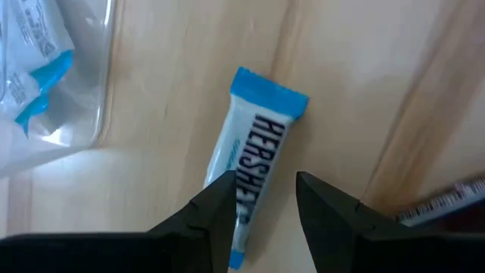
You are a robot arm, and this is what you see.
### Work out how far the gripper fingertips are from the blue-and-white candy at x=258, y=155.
Approx. 1.3cm

